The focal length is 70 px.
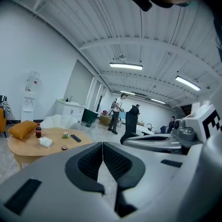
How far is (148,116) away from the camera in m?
4.777

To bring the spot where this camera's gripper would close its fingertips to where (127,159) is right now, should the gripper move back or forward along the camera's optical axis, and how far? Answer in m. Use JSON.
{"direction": "back", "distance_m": 0.050}

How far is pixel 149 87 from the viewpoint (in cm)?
353.8

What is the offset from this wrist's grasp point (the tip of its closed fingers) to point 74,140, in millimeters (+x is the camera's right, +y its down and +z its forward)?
(-432, 315, 583)

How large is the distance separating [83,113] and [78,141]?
2.127 meters

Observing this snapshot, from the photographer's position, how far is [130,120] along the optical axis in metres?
1.296

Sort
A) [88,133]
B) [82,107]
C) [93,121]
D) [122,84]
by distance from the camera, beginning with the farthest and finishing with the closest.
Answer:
[122,84] > [93,121] > [82,107] > [88,133]

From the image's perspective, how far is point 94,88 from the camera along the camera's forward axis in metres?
3.532

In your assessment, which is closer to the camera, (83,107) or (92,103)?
(83,107)

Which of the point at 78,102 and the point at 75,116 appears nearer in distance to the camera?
the point at 75,116

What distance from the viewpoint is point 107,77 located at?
3924 mm

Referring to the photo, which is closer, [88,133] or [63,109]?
[63,109]

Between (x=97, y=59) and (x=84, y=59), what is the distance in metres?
0.554

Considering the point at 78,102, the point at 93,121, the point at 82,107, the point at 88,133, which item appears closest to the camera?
the point at 88,133

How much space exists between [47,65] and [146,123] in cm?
617.0

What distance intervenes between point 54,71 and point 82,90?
61.78 inches

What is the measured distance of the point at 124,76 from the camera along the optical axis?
297.7 cm

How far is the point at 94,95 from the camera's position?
3907 millimetres

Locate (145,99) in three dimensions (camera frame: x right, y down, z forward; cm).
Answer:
(267.9, -84.5, 484.2)

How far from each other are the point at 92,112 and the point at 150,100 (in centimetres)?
448.6

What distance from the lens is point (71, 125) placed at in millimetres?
1341

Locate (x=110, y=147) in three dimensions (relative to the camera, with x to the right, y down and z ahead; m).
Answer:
(0.000, 0.050, 0.083)

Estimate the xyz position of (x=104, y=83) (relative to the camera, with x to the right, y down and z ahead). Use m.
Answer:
(-0.440, -1.907, 4.374)

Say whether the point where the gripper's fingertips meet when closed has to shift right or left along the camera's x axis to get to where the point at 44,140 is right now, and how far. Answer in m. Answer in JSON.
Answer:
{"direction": "left", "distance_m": 0.565}

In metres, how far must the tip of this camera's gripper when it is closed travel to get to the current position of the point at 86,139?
0.847

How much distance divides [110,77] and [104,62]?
4.569 feet

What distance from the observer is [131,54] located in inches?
66.73
